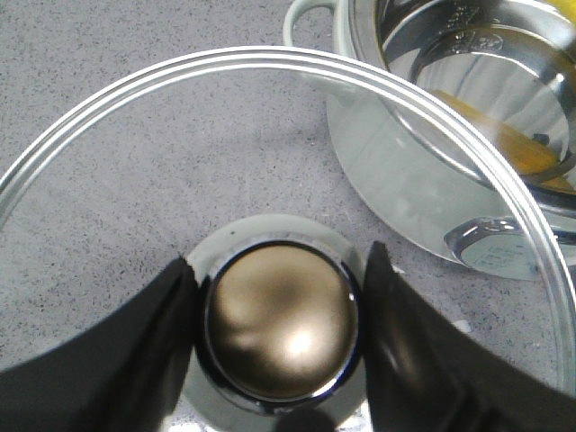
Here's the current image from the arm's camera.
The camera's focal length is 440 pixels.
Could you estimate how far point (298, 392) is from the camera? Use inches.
4.0 in.

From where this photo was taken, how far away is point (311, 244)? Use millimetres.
114 mm.

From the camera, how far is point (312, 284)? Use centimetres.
10.8 cm.

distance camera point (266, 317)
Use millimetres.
105 mm.

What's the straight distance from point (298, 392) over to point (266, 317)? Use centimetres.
1.8 cm.

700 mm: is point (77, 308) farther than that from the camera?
No.

